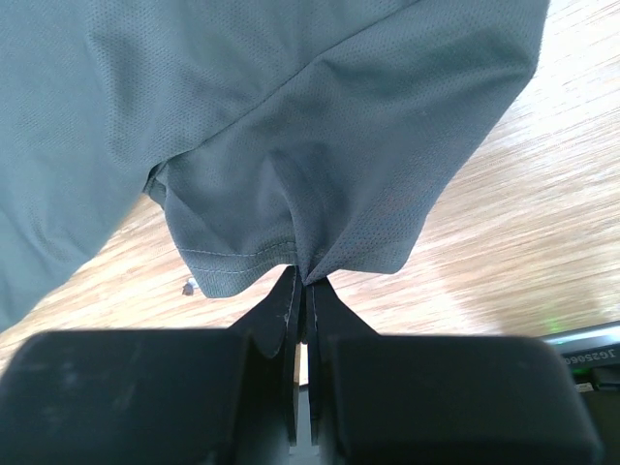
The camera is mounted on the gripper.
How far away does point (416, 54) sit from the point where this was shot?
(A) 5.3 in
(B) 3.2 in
(A)

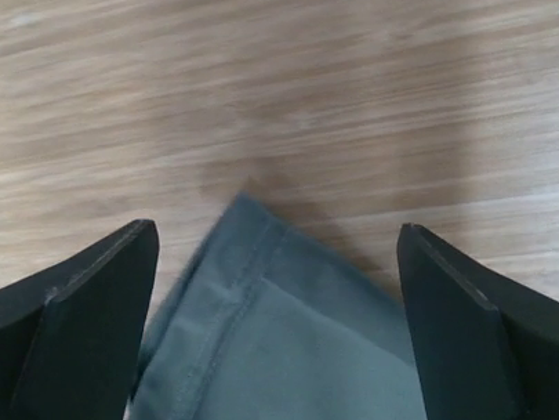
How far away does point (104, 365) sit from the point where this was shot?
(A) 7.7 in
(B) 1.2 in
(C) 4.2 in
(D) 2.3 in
(C)

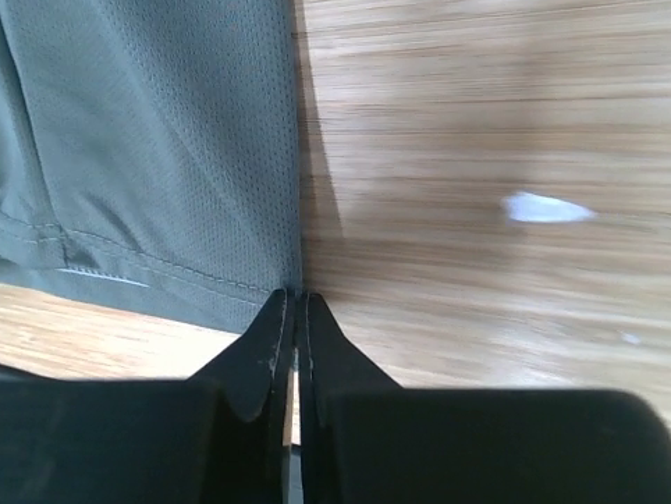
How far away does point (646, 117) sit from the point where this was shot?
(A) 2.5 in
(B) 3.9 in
(B)

